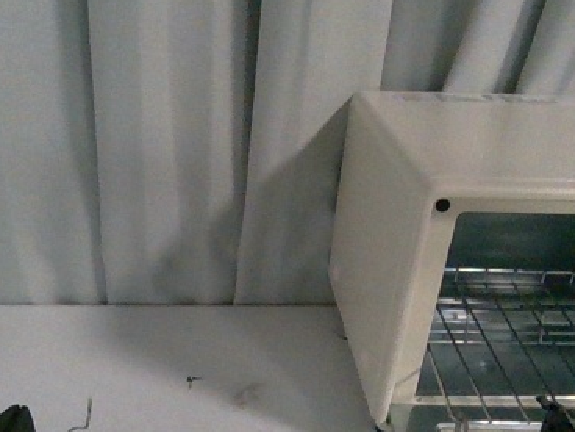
the surface at (x=107, y=80) depth value: 45cm
nearest to cam (the surface at (x=50, y=302)|the surface at (x=258, y=55)): the surface at (x=258, y=55)
the surface at (x=69, y=163) to the surface at (x=66, y=378) dist: 17cm
3D distance between the surface at (x=503, y=38) and the surface at (x=50, y=302): 43cm
point-to-point distance the surface at (x=107, y=80)–the surface at (x=455, y=0): 26cm
